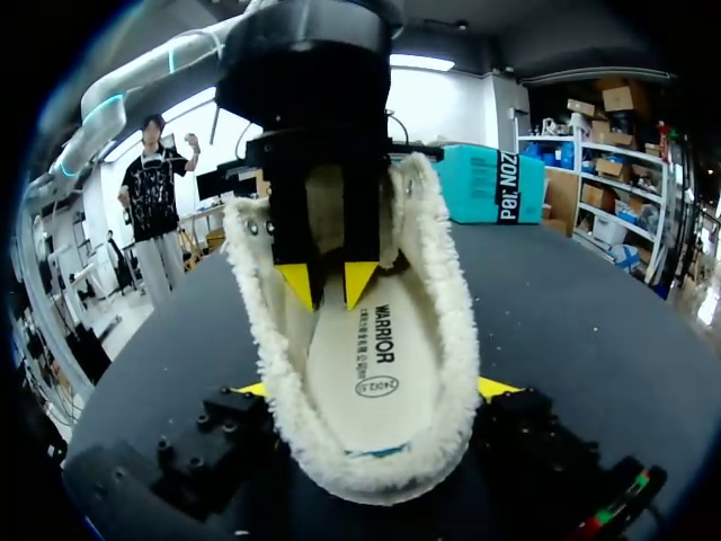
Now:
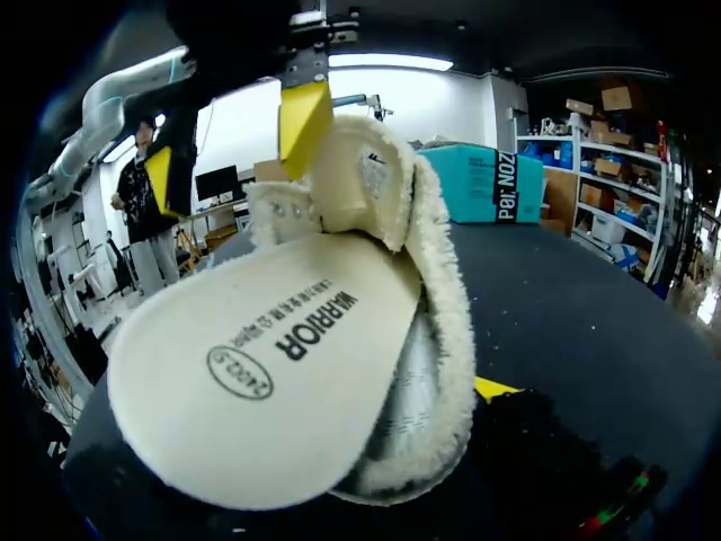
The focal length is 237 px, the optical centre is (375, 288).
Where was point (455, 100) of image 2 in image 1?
[457, 100]
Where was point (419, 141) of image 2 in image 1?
[420, 141]
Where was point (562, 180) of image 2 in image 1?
[563, 181]
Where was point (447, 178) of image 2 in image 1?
[449, 178]
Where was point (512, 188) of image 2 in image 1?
[513, 189]
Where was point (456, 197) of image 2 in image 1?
[458, 197]
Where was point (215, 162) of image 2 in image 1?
[220, 158]
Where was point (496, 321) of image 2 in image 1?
[498, 322]
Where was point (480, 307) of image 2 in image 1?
[483, 308]
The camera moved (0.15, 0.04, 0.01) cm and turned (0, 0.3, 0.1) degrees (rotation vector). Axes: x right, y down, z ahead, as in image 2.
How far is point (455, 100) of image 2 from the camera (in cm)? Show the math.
Same point in image 1: (457, 100)
Lens distortion: too large to triangulate
Estimated depth ≈ 265.1 cm
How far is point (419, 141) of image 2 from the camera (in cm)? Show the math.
Same point in image 1: (420, 141)
Lens distortion: too large to triangulate
Estimated depth ≈ 285.9 cm
